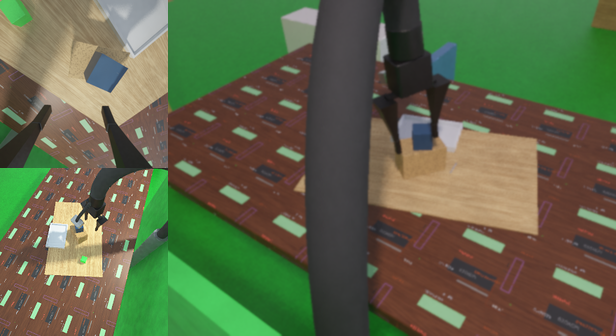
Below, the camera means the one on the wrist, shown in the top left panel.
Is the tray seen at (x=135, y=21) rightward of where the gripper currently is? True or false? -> true
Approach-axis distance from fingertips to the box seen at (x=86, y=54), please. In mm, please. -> 45 mm ahead.
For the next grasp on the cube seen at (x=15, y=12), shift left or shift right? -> Pretty sure it's left.
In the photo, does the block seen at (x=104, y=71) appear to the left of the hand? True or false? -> false
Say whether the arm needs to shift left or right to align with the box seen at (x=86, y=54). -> The box seen at (x=86, y=54)? right.
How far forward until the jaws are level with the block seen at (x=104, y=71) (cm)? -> 0.7 cm.
